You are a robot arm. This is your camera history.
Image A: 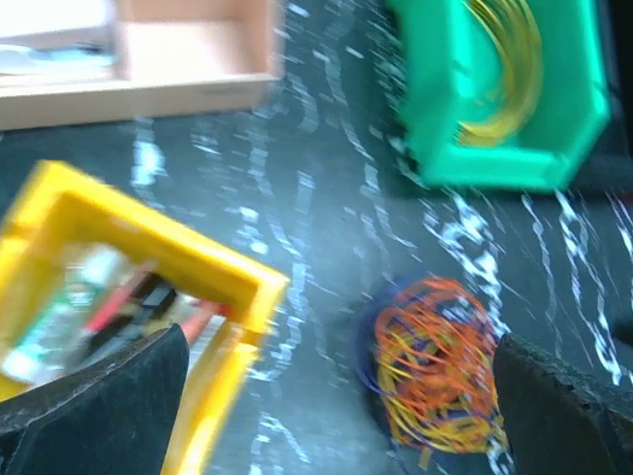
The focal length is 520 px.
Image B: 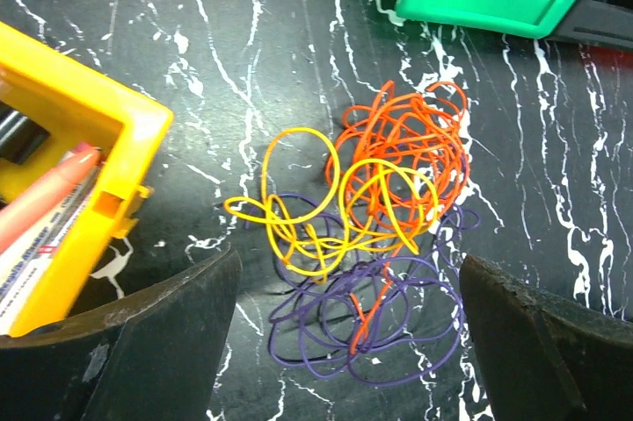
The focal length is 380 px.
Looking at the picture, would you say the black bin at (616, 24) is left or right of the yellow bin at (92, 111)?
Right.
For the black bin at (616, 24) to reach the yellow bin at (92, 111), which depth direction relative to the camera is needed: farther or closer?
Closer.
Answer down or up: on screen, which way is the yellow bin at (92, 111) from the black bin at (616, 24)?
Down.
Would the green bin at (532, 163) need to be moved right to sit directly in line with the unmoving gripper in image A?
No.
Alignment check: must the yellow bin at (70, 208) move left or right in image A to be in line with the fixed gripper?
Right.
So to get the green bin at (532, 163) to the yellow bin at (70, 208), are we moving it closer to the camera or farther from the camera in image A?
Closer.
